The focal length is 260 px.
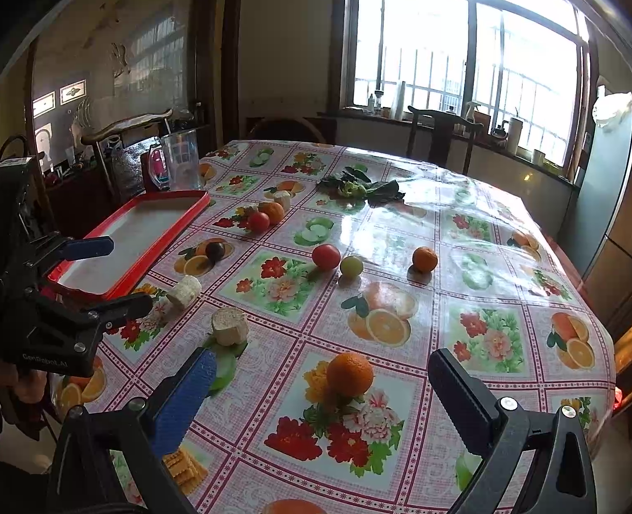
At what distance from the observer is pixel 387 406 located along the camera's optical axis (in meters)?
0.174

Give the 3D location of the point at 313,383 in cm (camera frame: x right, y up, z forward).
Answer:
(-0.3, -10.4, 19.3)

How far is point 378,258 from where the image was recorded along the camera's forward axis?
337 mm

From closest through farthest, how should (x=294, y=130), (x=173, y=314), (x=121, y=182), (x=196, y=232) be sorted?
1. (x=173, y=314)
2. (x=196, y=232)
3. (x=121, y=182)
4. (x=294, y=130)

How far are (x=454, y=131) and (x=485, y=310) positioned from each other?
4.818 ft

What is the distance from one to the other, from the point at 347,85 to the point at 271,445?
1.992 meters

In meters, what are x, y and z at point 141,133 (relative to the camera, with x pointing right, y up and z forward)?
(-0.691, 0.505, 0.749)

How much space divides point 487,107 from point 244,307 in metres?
1.863

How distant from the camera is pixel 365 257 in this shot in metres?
0.338

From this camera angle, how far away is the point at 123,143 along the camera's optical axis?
0.688 m

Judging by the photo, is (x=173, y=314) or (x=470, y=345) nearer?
(x=470, y=345)

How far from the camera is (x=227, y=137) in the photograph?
1.810 m

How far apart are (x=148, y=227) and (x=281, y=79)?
175.3 centimetres

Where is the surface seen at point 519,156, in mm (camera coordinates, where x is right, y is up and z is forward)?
(1308, 688, 1163)

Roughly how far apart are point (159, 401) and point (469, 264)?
0.383m

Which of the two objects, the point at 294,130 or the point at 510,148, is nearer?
the point at 510,148

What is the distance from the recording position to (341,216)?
427 millimetres

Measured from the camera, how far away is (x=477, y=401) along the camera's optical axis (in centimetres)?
6.0

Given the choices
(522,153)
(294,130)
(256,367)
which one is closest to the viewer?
(256,367)

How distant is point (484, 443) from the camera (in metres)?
0.048

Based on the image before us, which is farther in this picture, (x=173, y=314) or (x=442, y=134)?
(x=442, y=134)

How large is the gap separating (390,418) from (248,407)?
0.370 feet

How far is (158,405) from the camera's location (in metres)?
0.059
